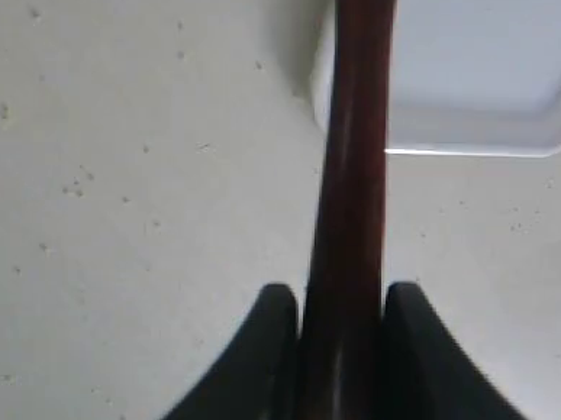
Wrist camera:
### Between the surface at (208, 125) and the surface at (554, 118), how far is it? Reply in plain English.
210mm

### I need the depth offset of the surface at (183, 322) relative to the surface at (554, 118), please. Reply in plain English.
About -77mm.

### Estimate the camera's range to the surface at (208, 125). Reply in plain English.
It's 263mm away.

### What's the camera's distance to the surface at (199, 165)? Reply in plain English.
Maybe 269mm.

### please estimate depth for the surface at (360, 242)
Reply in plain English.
The camera is 105mm from the surface at (360, 242).

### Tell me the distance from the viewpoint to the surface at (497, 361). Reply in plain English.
I'd say 461mm.

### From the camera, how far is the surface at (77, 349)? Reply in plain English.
It's about 276mm away.

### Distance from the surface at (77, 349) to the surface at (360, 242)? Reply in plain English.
About 197mm.

